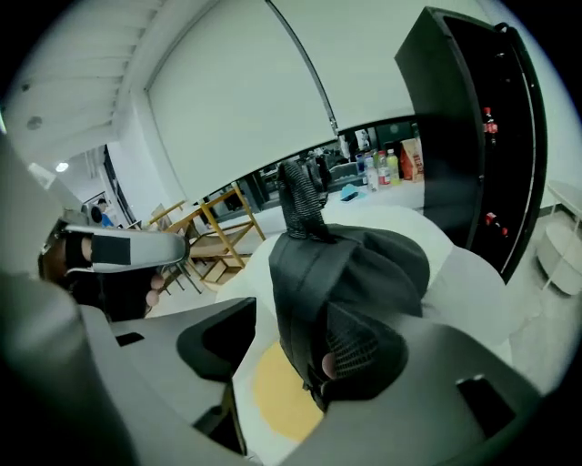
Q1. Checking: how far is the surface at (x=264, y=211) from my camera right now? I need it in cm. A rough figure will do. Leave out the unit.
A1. 122

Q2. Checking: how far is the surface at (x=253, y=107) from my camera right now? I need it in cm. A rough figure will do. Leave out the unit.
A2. 72

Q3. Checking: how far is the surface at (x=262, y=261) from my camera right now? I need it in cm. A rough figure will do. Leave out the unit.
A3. 48

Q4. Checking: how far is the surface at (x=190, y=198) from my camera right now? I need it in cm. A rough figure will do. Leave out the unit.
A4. 139

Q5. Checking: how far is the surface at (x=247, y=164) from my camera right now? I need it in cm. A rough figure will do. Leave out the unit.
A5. 96

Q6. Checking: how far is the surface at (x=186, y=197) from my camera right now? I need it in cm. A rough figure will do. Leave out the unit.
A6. 140

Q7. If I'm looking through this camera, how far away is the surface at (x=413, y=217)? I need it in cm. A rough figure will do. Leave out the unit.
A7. 29

